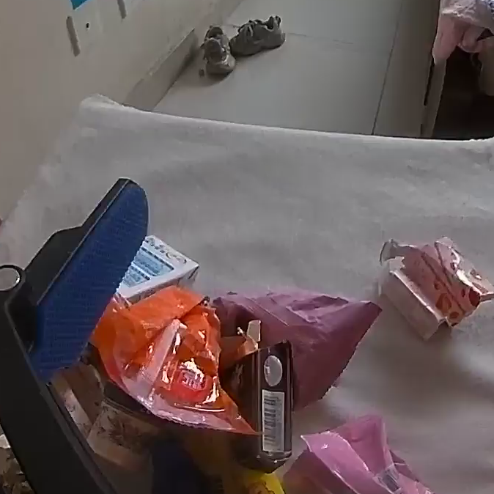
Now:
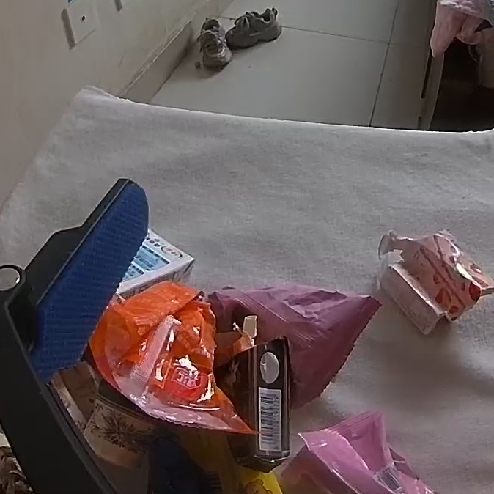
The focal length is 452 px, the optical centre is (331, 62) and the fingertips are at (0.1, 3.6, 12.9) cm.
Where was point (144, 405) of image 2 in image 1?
[151, 406]
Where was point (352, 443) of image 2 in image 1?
[353, 445]
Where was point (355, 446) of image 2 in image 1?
[356, 448]
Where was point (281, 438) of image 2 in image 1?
[283, 440]
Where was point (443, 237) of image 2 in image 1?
[443, 244]
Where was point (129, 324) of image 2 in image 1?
[136, 328]
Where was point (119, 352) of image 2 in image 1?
[127, 355]
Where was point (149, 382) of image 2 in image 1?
[156, 385]
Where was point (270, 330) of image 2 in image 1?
[273, 334]
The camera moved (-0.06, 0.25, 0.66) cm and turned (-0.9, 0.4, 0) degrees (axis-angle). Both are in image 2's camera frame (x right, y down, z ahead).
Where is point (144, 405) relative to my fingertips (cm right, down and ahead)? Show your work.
Same point in image 1: (151, 406)
Lens distortion: too large to triangulate
Depth by eye ≈ 14.1 cm
Right of the camera ≈ -8.1 cm
Down from the camera ≈ 15.0 cm
Offset = (right, down, depth) − fingertips = (-8.1, 15.0, 14.1) − (0.1, 3.6, 12.9) = (-8.2, 11.4, 1.2) cm
Between the fingers? no
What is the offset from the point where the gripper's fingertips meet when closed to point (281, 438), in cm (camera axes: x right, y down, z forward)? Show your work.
Same point in image 1: (283, 440)
Lens distortion: too large to triangulate
Depth by eye ≈ 16.1 cm
Right of the camera ≈ -2.5 cm
Down from the camera ≈ 18.3 cm
Offset = (right, down, depth) − fingertips = (-2.5, 18.3, 16.1) − (0.1, 3.6, 12.9) = (-2.6, 14.7, 3.2) cm
Between the fingers? no
